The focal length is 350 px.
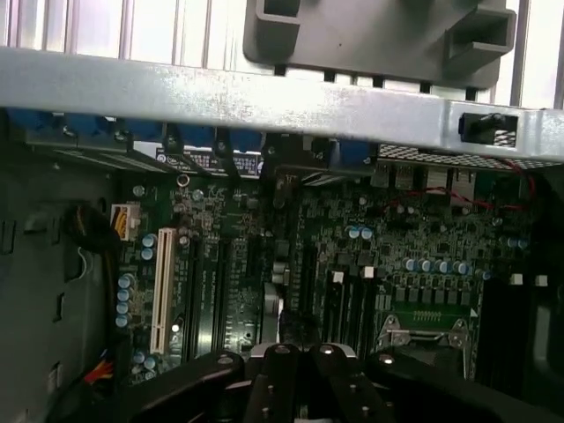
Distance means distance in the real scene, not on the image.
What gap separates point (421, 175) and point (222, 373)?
202 mm

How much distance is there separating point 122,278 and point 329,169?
0.171 m

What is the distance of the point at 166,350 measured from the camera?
0.808ft

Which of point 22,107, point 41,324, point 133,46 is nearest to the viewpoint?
point 22,107

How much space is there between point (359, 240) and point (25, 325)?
0.207 meters

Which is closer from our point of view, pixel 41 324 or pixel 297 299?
pixel 41 324

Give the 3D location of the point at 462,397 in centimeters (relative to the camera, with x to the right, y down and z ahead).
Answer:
(4.3, 4.3, 8.2)

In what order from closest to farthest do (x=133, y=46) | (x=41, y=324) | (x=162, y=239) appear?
(x=41, y=324)
(x=162, y=239)
(x=133, y=46)

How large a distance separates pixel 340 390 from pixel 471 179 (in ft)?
0.664

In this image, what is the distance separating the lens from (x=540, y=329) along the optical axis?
0.269m

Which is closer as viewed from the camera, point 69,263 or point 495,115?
point 495,115

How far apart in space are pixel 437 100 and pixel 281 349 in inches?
3.67

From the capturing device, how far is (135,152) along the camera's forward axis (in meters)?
0.152

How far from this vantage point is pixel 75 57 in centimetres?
9.8

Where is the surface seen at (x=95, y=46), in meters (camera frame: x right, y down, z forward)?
(-0.140, -0.128, 0.259)

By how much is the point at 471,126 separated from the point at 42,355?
0.718 feet

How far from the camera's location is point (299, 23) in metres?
0.229

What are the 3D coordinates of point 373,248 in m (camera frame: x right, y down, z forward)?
(0.069, 0.025, 0.260)

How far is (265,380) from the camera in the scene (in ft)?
0.293

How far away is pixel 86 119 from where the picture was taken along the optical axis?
5.00 inches

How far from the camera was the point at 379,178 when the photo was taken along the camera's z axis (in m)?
0.244

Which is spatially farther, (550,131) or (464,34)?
(464,34)

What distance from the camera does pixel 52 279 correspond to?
0.180 meters
